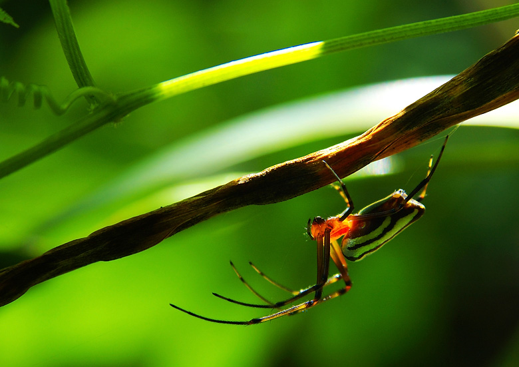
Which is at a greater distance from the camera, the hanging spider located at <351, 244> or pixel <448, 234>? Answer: The farther one is pixel <448, 234>.
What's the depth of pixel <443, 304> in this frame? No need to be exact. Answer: 3 inches or so.
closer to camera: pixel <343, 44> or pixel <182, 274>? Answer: Pretty sure it's pixel <343, 44>.
